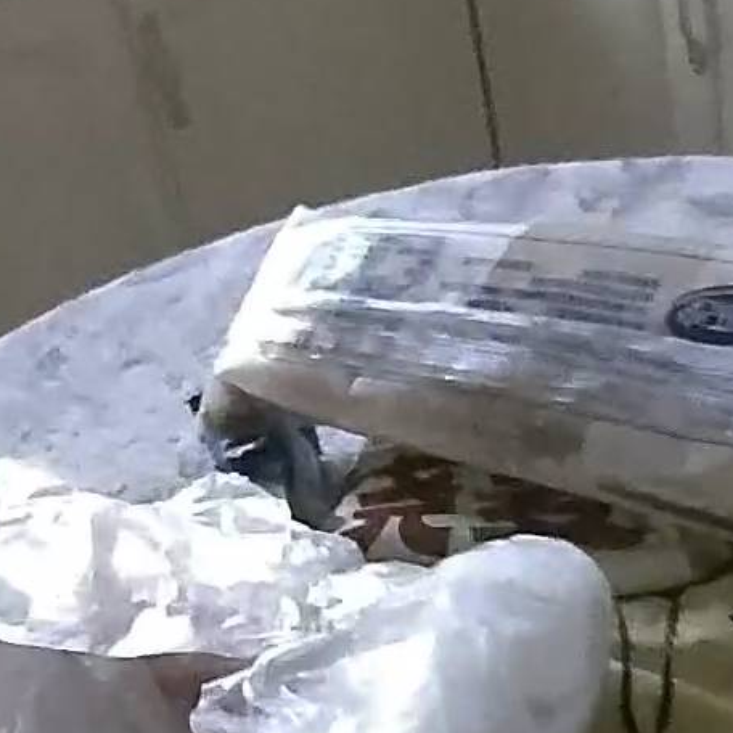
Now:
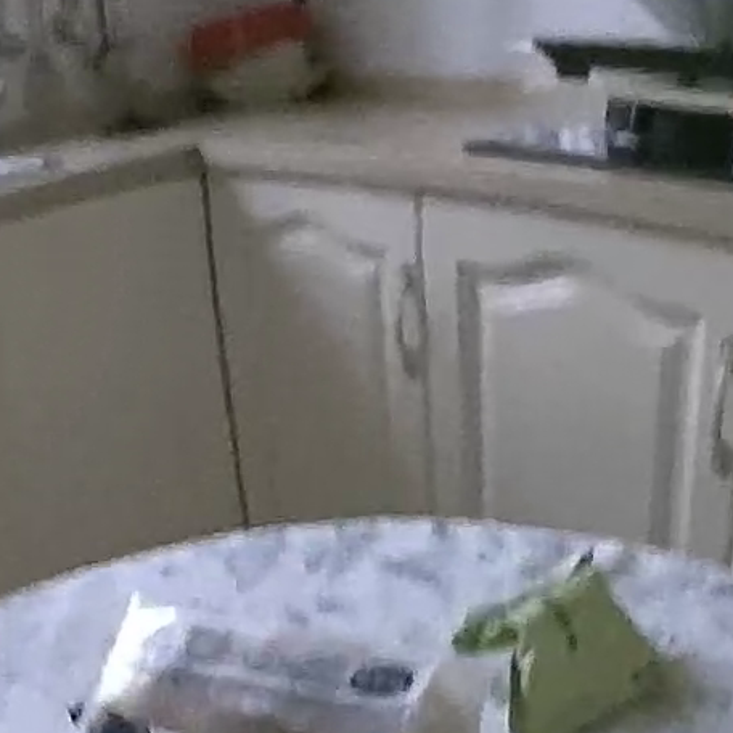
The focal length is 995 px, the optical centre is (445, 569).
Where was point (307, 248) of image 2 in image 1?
out of view
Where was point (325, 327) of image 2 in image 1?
[595, 18]
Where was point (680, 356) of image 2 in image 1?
out of view
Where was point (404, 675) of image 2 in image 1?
out of view
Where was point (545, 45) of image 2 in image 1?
out of view
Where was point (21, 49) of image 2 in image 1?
out of view
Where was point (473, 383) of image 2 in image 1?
out of view
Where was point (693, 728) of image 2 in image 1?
out of view
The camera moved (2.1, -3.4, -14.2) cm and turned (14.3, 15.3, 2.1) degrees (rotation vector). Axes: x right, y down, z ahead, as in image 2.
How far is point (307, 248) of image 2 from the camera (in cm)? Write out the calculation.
Match in image 1: out of view, so can't triangulate
Estimated depth ≈ 111.9 cm
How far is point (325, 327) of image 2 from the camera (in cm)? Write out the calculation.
Match in image 1: (595, 18)
Lens distortion: too large to triangulate
Estimated depth ≈ 116.5 cm
